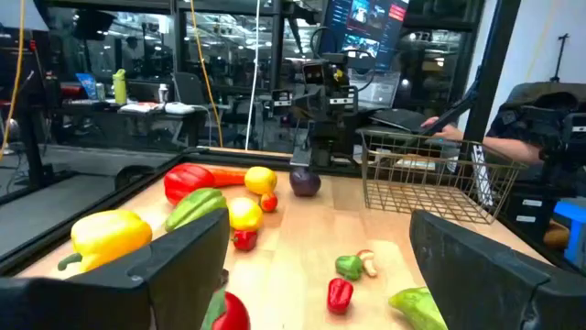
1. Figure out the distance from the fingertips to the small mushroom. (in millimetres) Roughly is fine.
316 mm.
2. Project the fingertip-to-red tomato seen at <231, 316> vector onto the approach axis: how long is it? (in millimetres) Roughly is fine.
97 mm.
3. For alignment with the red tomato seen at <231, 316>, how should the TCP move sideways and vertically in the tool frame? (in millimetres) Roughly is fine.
66 mm left / 150 mm down.
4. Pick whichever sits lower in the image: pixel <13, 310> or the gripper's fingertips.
Pixel <13, 310>.
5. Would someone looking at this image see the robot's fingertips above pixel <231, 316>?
Yes.
